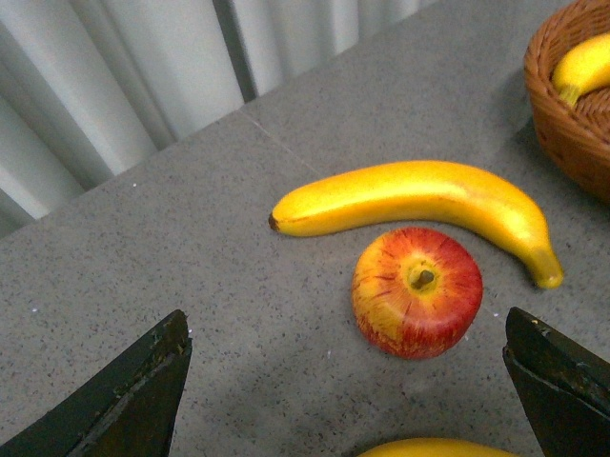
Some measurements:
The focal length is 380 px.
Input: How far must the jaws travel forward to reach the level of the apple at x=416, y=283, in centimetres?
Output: 7.8 cm
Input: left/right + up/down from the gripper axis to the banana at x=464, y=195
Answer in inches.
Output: right by 3.8 in; down by 1.5 in
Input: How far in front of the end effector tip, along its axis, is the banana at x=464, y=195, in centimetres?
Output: 15.3 cm
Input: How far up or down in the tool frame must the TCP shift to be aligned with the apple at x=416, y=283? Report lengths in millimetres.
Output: down by 53 mm
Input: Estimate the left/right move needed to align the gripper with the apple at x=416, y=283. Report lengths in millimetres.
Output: right by 47 mm
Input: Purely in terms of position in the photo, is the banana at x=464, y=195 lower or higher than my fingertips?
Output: higher
